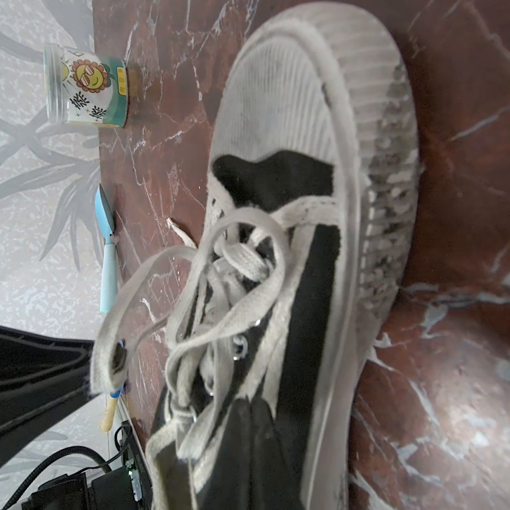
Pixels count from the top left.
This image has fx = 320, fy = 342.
- Would the gripper fingertips be able to reach the sunflower-label can at pixel [87, 94] by moving at most 20 centimeters in a straight line? (Y/N)
- N.
- In relation to the sneaker at pixel [277, 316], is the sunflower-label can at pixel [87, 94] right or left in the image?
- Left.
- which direction in depth does the sunflower-label can at pixel [87, 94] travel to get to the sneaker at pixel [277, 316]: farther from the camera or closer to it?
- Closer.
- If someone slid the sunflower-label can at pixel [87, 94] over to the sneaker at pixel [277, 316], would it travel up or down in the frame?
- Down.
